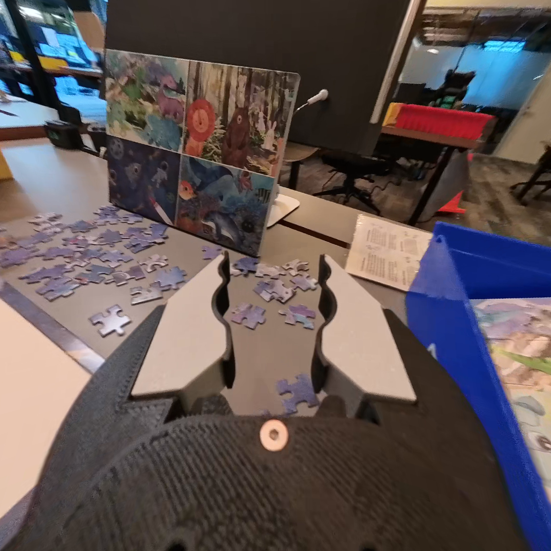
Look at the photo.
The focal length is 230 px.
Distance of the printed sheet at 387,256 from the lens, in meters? Around 0.378 m.
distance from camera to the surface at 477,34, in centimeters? Around 424.5 cm.
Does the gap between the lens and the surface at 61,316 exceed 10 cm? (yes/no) Yes.
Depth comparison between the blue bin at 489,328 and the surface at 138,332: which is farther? The blue bin at 489,328.
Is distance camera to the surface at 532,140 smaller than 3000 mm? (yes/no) No.
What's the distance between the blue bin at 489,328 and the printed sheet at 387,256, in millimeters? Around 174 mm.
